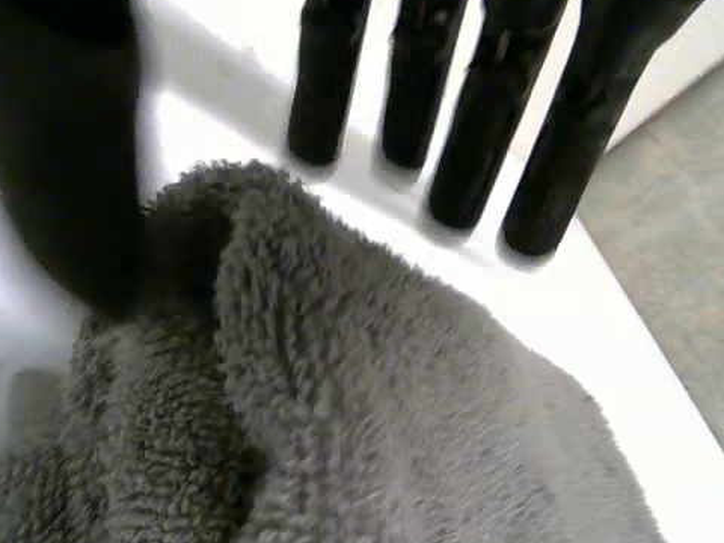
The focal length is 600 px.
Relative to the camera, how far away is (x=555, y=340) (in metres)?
0.478

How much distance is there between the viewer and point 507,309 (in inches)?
18.09

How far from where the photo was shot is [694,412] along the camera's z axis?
0.562m

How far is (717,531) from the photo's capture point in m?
0.428

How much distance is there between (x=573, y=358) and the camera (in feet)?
1.552

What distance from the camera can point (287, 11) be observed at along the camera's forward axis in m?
0.539
